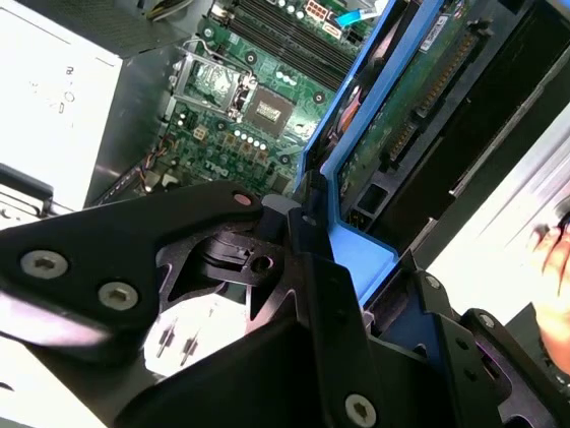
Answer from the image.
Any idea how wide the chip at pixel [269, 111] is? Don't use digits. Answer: four centimetres
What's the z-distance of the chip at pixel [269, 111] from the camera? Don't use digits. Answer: forty-one centimetres
